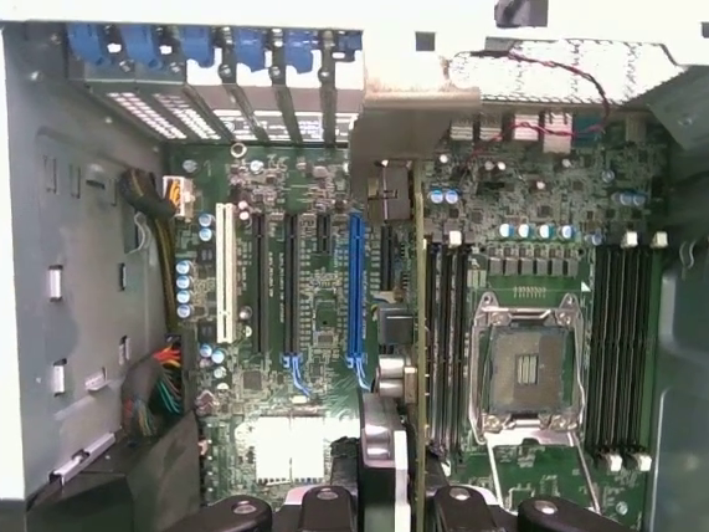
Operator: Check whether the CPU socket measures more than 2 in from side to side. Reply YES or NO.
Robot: YES
